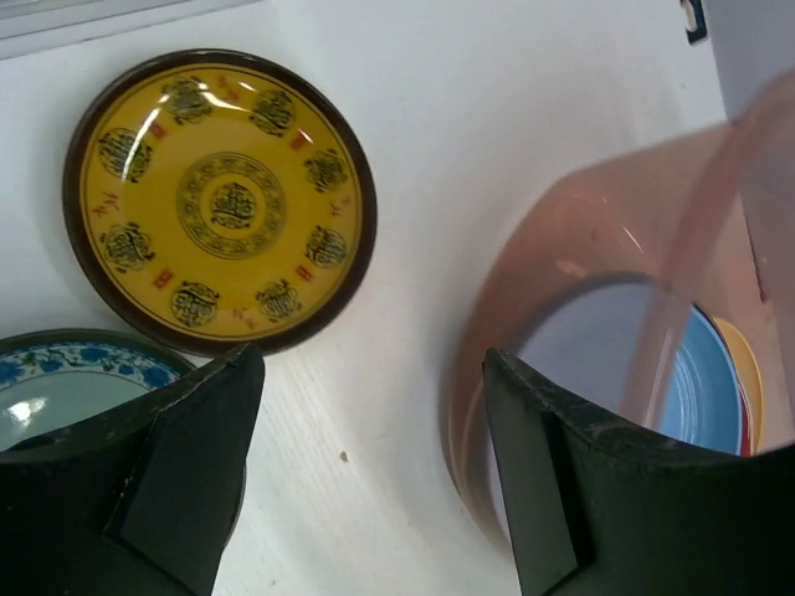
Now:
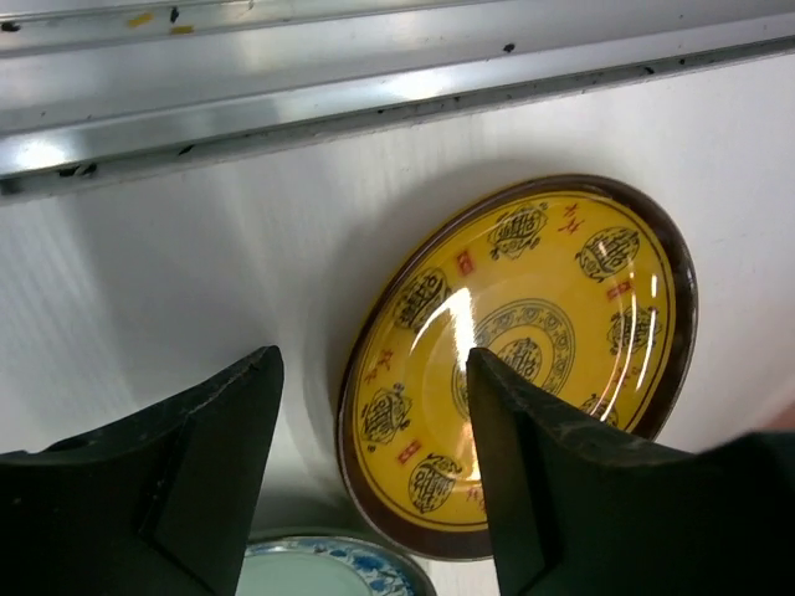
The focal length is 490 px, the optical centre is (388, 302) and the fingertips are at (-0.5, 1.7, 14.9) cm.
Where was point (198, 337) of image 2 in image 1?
out of view
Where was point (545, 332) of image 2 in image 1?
[248, 177]
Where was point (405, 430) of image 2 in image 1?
[153, 260]
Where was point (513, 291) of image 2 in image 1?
[207, 147]
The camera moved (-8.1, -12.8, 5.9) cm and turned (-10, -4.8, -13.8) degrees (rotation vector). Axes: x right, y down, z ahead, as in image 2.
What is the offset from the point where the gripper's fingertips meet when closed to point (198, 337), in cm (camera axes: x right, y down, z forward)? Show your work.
In image 1: out of view, so can't triangulate
Depth ~ 13.9 cm
Right of the camera = (x - centre x) * depth / focal length = (198 - 388) * 13.9 / 490 = -5.4 cm
Down from the camera = (y - centre y) * depth / focal length = (337 - 302) * 13.9 / 490 = 1.0 cm
Offset = (right, down, depth) - fingertips = (-5.4, 1.0, 13.9) - (-0.5, 1.7, 14.9) = (-4.9, -0.7, -1.0) cm
Would the fingertips close on that exact spot? maybe
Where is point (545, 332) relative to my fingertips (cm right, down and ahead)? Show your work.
In image 1: (248, 177)
Lens distortion: small
With the camera's turn undone = (248, 177) rotated by (10, 4.8, 13.8) degrees = (329, 57)
Shift in y = 57 - 332 = -275 px
Pixels from centre = 57 - 302 = -245 px
Depth = (focal length * move down - pixels from centre * move ahead) / shift = (490 * (-12.8) - (-245) * 5.9) / (-275) = (-6272 - (-1445.5)) / (-275) = -4826.5 / (-275) = 17.6 cm
Right of the camera = (x - centre x) * depth / focal length = (545 - 388) * 17.6 / 490 = 5.6 cm
Down from the camera = (y - centre y) * depth / focal length = (332 - 302) * 17.6 / 490 = 1.1 cm
Offset = (right, down, depth) - fingertips = (5.6, 1.1, 17.6) - (-0.5, 1.7, 14.9) = (6.1, -0.6, 2.7) cm
Would the fingertips close on that exact spot? no
